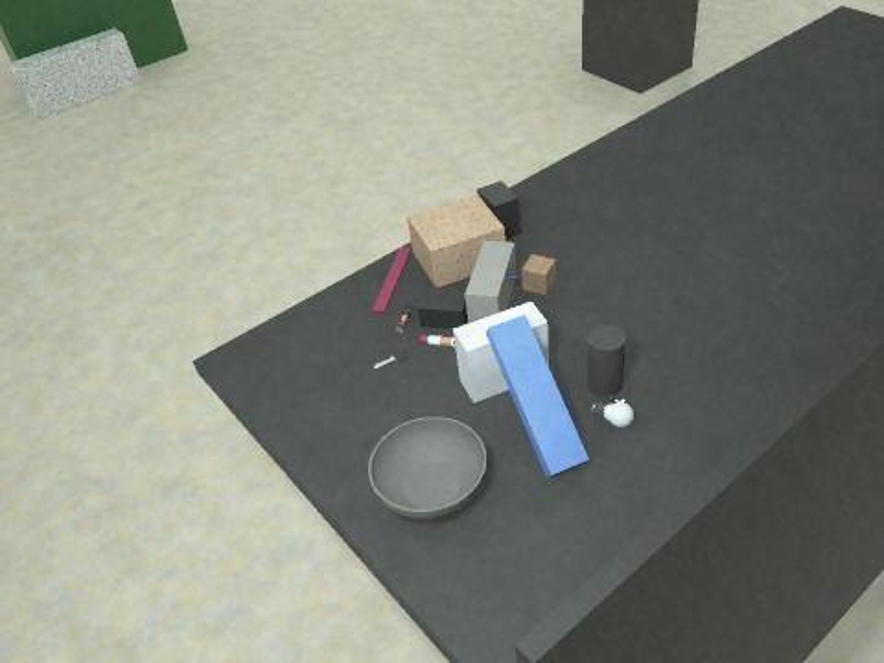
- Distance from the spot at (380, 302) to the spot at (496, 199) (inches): 10.0
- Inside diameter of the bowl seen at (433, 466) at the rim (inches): 5.3
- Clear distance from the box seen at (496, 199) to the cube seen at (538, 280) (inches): 4.0
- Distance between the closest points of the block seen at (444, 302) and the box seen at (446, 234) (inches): 1.5
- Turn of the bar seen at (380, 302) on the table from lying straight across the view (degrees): 76
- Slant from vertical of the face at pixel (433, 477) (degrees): 90
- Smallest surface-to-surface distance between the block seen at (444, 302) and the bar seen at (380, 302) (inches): 2.4
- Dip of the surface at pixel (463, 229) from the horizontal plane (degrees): 1
